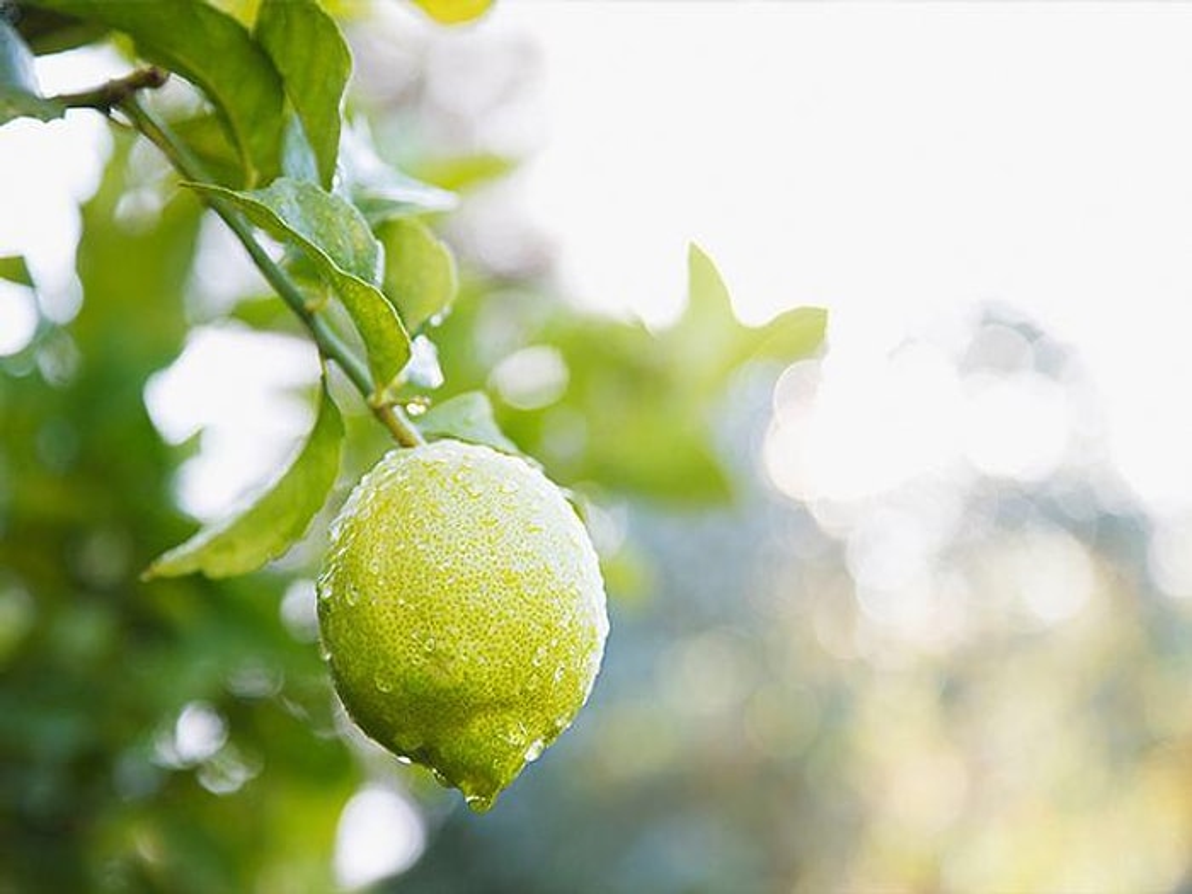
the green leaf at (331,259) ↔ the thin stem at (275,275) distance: 2 inches
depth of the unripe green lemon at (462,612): 19 inches
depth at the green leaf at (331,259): 19 inches
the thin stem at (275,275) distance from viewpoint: 21 inches
